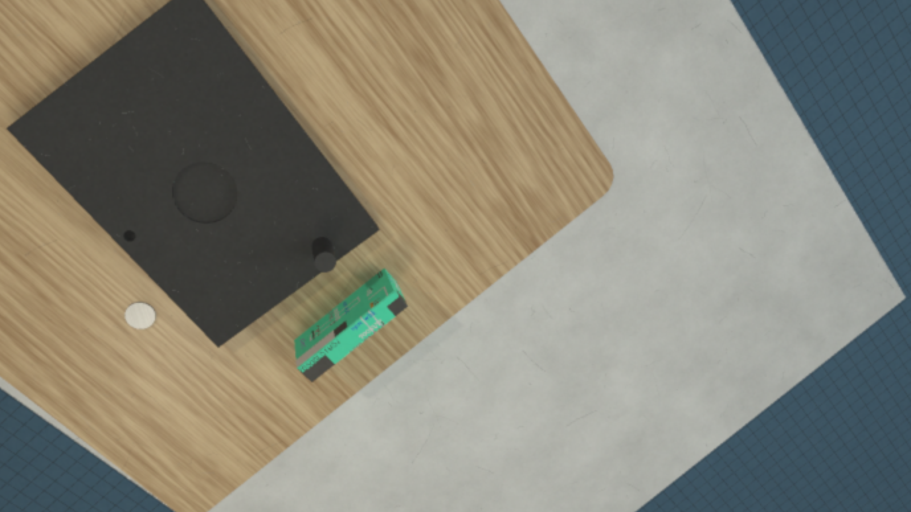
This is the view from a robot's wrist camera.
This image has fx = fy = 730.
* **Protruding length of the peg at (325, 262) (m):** 0.03
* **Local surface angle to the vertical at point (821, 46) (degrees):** 90
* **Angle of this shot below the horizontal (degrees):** 65
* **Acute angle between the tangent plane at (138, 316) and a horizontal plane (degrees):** 0
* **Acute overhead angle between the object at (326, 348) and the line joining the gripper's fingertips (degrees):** 36
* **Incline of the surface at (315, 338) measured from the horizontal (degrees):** 90
